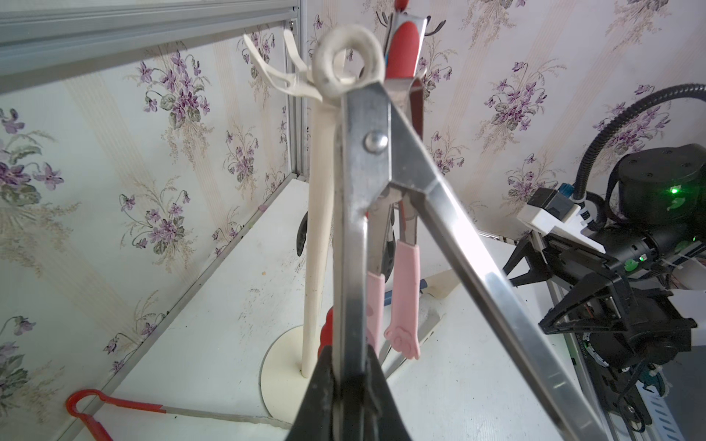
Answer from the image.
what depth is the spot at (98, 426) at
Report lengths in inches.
12.4 inches
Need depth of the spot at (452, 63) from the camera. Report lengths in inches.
21.8 inches
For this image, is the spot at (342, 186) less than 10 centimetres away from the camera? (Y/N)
Y
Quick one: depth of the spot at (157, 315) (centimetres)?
43.1 centimetres
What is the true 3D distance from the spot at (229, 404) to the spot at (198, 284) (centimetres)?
22.6 centimetres
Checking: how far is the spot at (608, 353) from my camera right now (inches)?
17.5 inches
